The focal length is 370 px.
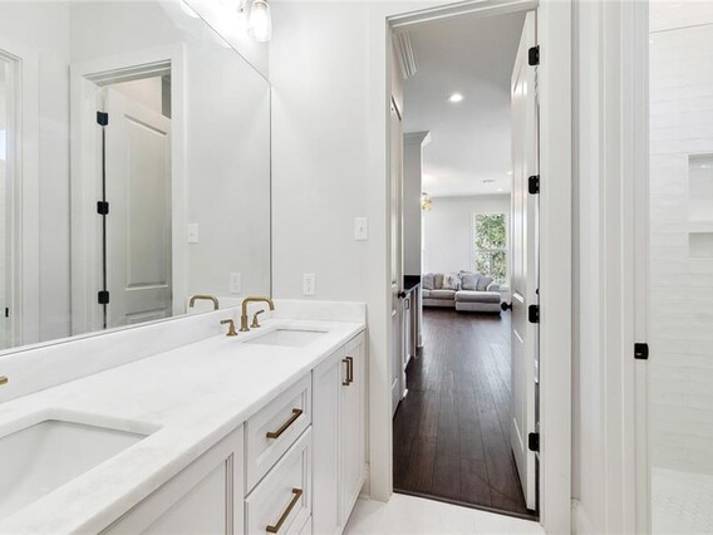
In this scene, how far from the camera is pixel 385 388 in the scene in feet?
5.89

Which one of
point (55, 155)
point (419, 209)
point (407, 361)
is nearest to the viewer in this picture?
point (55, 155)

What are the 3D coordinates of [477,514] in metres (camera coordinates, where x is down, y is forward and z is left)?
(1.13, 1.72, -0.55)

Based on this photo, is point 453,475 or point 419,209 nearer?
point 453,475

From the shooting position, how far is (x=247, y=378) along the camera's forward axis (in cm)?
97

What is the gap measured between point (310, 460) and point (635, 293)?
3.97 ft

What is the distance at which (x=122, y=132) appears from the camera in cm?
117

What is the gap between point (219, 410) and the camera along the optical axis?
0.76 m

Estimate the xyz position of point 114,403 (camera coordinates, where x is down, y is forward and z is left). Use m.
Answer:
(0.30, 0.79, 0.53)

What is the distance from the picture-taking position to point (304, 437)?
3.61ft

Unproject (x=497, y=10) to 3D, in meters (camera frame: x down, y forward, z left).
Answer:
(-1.16, 1.70, -0.64)

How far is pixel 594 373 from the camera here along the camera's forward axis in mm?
1424

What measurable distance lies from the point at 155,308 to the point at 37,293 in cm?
42

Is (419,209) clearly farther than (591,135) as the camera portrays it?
Yes

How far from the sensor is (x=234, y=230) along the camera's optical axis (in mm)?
1780

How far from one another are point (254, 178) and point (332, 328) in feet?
2.85

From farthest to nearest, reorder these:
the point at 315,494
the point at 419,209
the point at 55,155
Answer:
the point at 419,209, the point at 315,494, the point at 55,155

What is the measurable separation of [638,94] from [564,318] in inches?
33.4

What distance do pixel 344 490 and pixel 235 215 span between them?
1311 mm

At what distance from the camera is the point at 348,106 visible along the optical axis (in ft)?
6.00

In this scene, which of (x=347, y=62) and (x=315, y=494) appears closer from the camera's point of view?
(x=315, y=494)

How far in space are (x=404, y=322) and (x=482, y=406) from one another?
36.4 inches

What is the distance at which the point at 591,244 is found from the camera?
1441 mm
